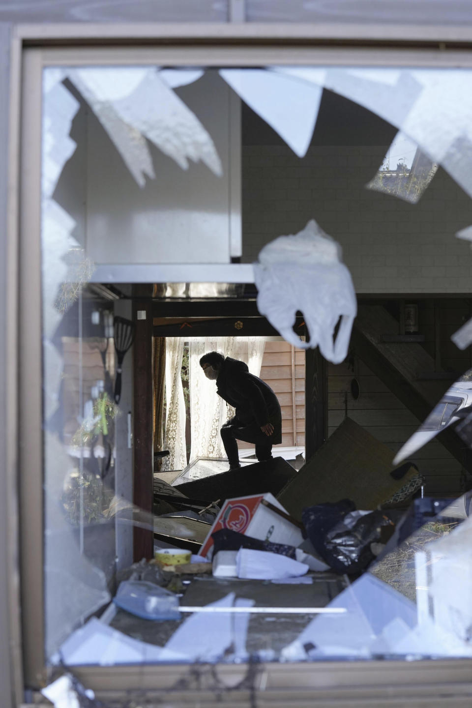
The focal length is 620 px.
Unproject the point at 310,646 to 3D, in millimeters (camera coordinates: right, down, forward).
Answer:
(205, 805, 1695)

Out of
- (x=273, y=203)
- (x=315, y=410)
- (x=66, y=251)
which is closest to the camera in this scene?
(x=66, y=251)

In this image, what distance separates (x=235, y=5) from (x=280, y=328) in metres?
0.94

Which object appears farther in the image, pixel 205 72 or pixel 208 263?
pixel 208 263

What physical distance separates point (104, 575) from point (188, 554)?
0.42 meters

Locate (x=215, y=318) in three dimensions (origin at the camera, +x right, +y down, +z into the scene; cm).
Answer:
(-24, -41, 712)

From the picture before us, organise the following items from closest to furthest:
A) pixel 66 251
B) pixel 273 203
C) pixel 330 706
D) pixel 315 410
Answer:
pixel 330 706
pixel 66 251
pixel 273 203
pixel 315 410

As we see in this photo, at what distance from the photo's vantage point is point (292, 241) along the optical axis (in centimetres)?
223

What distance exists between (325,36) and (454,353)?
4.95 meters

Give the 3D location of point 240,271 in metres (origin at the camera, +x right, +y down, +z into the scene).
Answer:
(0.01, -0.28, 2.09)

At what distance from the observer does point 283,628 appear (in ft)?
6.30

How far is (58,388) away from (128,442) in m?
1.40

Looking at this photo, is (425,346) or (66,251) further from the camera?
(425,346)

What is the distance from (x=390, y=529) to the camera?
8.66 ft

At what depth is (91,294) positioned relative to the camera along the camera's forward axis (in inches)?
93.2

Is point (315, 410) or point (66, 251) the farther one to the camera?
point (315, 410)

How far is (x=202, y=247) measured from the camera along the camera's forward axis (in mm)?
2127

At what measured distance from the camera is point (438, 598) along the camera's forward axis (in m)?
2.30

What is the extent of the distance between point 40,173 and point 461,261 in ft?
12.1

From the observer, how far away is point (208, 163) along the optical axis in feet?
6.87

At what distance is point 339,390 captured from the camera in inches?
239

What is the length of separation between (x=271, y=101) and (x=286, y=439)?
30.2 feet

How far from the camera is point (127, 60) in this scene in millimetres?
1585
